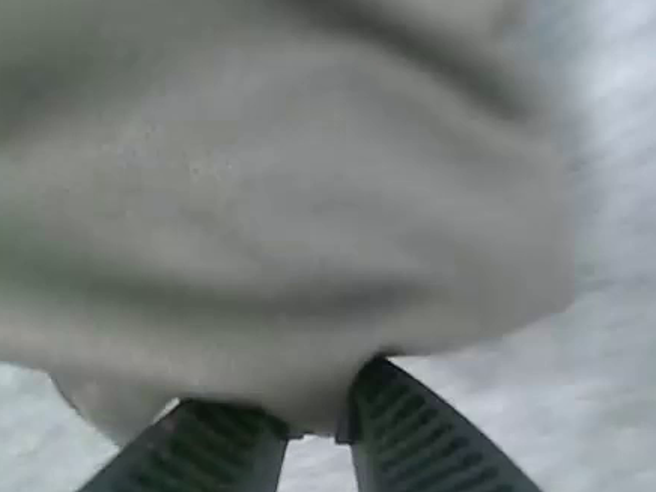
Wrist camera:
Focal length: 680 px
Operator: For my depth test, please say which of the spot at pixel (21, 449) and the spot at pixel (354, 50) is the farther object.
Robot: The spot at pixel (21, 449) is the more distant one.
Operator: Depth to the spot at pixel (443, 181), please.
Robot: Roughly 14.3 cm from the viewpoint.
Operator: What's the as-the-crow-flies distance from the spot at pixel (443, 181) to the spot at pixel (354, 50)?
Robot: It comes to 3.3 cm.
